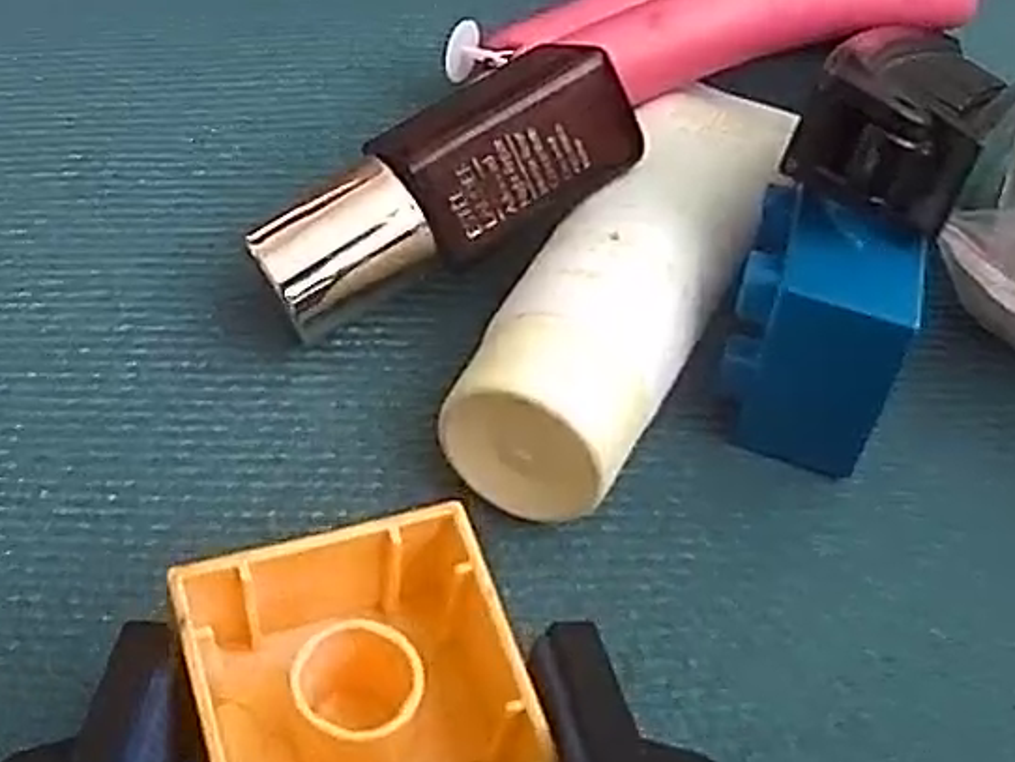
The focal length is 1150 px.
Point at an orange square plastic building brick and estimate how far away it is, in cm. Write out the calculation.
Pixel: (371, 718)
Edges: (204, 736), (518, 658)
Size in pixels = sqrt((518 - 204)^2 + (736 - 658)^2) = 324 px
Real size ≈ 3.4 cm
Depth = focal length * real size / size in pixels = 1150 * 3.4 / 324 = 12.1 cm
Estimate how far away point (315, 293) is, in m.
0.154
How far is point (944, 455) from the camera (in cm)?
15.7
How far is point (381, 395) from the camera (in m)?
0.162
